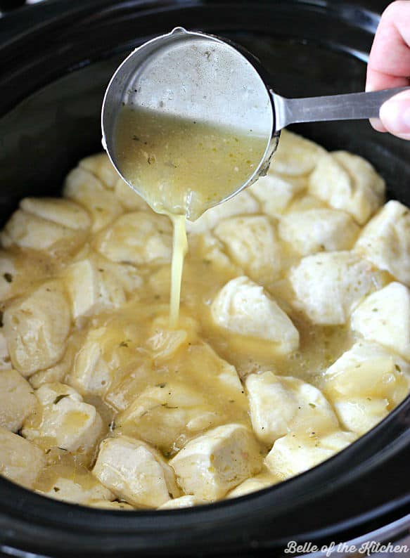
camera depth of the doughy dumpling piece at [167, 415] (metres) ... 0.519
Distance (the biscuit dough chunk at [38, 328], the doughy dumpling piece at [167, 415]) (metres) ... 0.084
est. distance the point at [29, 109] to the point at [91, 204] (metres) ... 0.065
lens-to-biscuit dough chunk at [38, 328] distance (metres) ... 0.552
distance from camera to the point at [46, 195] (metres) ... 0.640
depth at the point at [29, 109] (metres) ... 0.593
